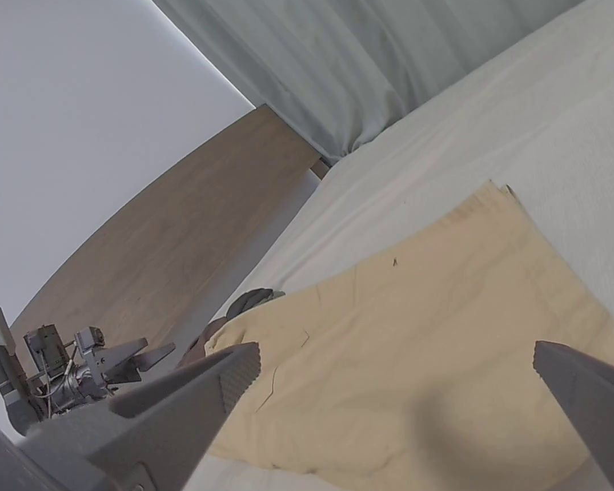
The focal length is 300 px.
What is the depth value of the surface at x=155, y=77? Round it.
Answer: Around 1.20 m.
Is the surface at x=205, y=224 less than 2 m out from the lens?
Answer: Yes
